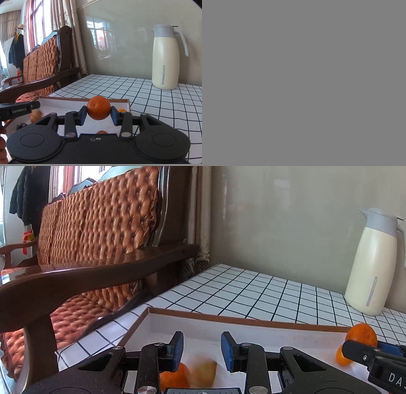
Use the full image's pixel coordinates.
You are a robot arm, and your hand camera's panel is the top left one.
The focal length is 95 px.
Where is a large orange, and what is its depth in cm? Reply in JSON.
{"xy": [98, 109], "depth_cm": 13.1}
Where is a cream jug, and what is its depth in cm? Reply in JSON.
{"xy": [165, 56], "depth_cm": 28.2}
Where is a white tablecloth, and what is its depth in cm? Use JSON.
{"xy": [151, 101], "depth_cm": 28.1}
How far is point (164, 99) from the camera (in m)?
0.272
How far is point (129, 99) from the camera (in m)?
0.314
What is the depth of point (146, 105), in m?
0.269
